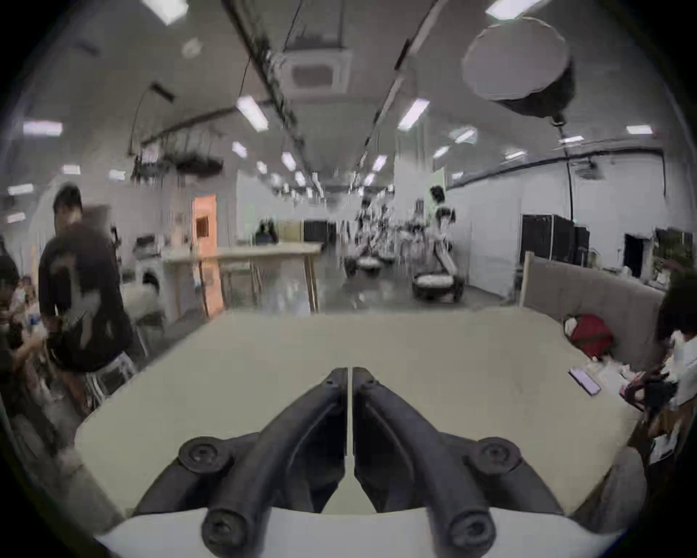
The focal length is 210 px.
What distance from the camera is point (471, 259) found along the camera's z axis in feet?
10.041

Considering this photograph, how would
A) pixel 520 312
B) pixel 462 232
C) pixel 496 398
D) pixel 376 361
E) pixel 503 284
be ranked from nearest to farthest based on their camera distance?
pixel 496 398
pixel 376 361
pixel 520 312
pixel 503 284
pixel 462 232

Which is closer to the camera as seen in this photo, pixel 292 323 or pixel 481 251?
pixel 292 323

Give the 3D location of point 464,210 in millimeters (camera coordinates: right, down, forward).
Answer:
(2020, -1206, 3104)

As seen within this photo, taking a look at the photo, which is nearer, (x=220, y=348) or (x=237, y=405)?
(x=237, y=405)

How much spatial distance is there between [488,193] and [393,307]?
229.4 cm

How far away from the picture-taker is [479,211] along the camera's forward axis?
275.9 cm

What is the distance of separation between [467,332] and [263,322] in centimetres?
113.8

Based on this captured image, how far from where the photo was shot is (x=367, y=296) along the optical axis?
11.125ft

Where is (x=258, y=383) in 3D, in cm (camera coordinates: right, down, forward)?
(-30.3, 34.9, 59.3)

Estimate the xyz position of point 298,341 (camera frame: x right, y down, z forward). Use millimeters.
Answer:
(-236, 287, 919)

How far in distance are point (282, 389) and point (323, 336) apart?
41.0 centimetres

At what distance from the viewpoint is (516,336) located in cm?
79.9

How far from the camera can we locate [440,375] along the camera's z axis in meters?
0.625

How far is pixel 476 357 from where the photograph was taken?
69.5cm

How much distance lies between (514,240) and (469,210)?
1.028 meters

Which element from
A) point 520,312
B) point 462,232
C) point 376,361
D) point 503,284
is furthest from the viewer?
point 462,232

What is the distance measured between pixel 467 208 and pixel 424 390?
344.4cm

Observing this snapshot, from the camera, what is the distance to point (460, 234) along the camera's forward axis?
130.36 inches

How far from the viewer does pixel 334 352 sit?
2.697 ft

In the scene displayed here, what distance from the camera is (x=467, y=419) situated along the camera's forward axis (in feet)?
1.341

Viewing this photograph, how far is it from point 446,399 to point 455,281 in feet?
7.772

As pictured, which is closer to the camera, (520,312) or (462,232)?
(520,312)
